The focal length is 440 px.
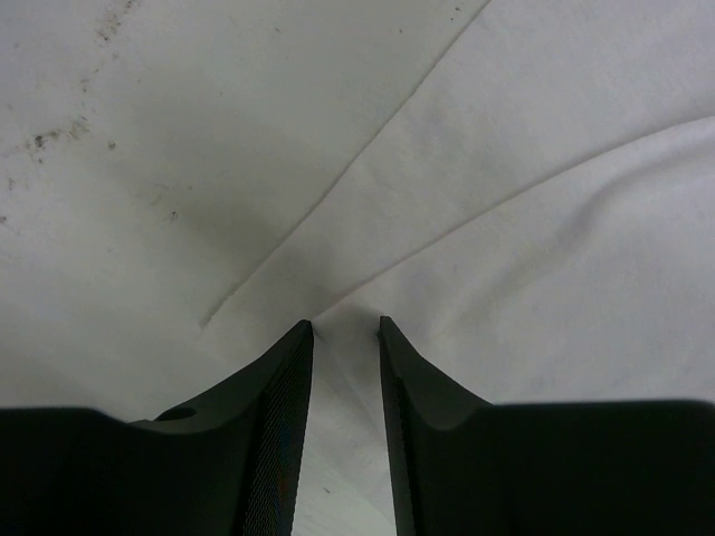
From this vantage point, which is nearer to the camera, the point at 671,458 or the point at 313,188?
the point at 671,458

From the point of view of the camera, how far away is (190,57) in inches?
5.63

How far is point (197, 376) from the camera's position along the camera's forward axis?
166 mm

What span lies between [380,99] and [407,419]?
0.11 m

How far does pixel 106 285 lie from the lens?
0.530 ft

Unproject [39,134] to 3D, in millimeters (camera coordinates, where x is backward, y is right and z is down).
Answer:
(-153, -112, -48)

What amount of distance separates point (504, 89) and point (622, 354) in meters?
0.10

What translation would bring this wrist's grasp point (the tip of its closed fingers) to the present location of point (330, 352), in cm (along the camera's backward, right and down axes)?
(-0.9, -0.6, 1.0)

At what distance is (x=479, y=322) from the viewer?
15.1cm

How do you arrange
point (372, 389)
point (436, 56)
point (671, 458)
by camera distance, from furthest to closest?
point (372, 389), point (436, 56), point (671, 458)

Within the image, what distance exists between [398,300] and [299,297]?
35 millimetres

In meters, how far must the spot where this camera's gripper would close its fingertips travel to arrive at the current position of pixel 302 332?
0.02

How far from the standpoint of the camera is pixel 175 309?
161mm

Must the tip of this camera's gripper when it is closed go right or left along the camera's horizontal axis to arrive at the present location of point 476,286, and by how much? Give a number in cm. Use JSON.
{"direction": "right", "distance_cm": 4.5}

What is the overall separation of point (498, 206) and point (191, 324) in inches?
4.58

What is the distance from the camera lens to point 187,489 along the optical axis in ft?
0.17

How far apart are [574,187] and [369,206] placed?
0.217 ft

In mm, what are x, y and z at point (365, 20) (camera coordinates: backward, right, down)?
(-136, 2, -78)

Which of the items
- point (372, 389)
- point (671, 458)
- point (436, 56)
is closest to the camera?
point (671, 458)

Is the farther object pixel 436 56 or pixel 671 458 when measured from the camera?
pixel 436 56

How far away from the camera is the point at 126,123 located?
14.9 centimetres

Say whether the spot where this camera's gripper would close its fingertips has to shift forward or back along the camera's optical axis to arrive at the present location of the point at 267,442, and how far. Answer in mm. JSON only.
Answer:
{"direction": "back", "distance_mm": 72}

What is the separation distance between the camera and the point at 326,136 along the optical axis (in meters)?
0.14

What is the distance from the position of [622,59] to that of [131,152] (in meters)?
0.16

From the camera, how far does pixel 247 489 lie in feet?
0.21

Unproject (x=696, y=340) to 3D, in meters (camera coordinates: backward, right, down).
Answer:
(-0.146, 0.113, 0.023)
